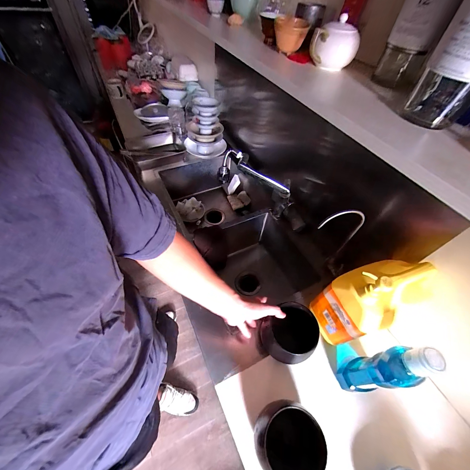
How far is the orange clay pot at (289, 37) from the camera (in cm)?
44.1
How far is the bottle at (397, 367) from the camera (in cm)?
45.7
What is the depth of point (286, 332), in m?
0.525
